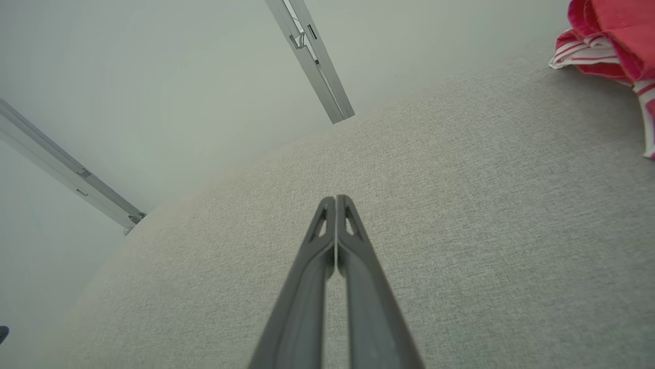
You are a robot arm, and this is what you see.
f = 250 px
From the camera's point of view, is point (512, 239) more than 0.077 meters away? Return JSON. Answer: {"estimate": true}
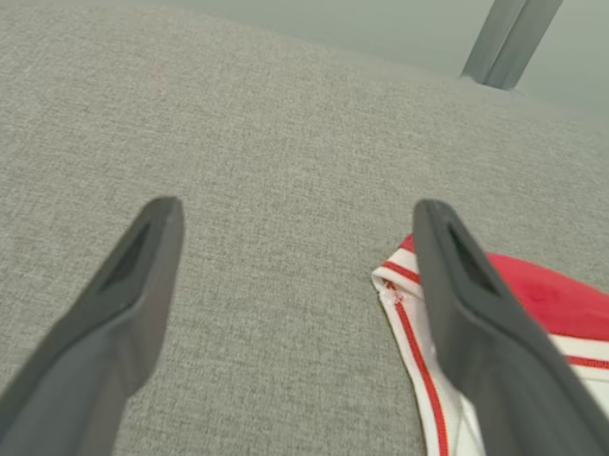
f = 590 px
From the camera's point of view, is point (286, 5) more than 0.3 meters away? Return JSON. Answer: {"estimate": true}
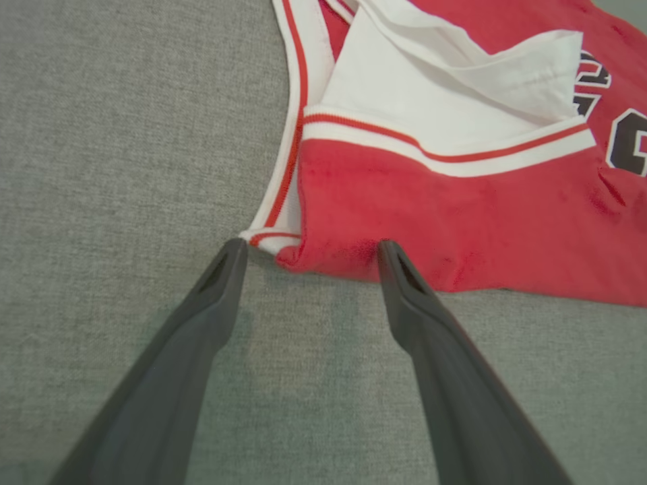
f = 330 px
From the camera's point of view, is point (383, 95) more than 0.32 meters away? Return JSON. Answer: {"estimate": false}
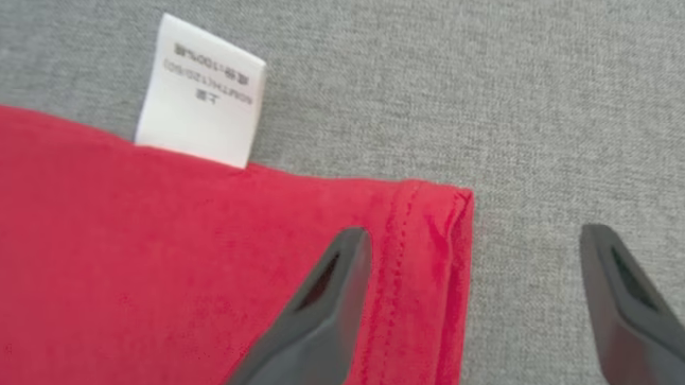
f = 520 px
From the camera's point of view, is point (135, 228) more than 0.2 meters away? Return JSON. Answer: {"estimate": false}
